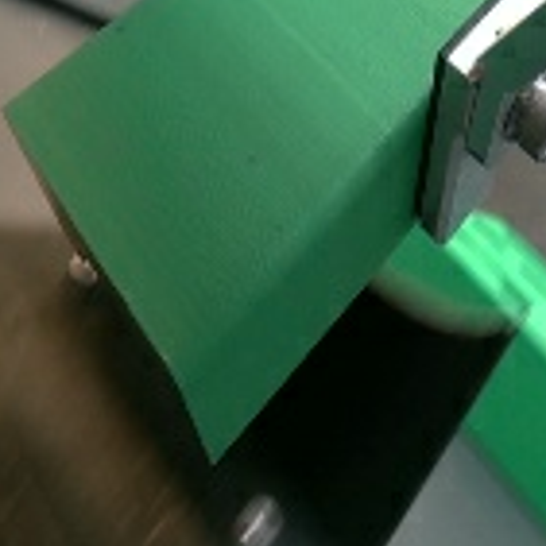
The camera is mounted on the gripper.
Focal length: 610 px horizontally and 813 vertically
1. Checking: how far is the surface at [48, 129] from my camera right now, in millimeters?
Depth: 110 millimeters.
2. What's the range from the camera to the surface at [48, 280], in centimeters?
The surface at [48, 280] sits about 17.2 centimeters away.
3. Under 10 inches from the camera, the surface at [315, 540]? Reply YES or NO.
YES
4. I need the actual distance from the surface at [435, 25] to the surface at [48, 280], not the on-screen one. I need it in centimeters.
Just about 11.8 centimeters.
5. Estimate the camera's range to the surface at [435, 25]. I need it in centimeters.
Roughly 10.8 centimeters.
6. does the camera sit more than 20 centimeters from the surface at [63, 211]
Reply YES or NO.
NO
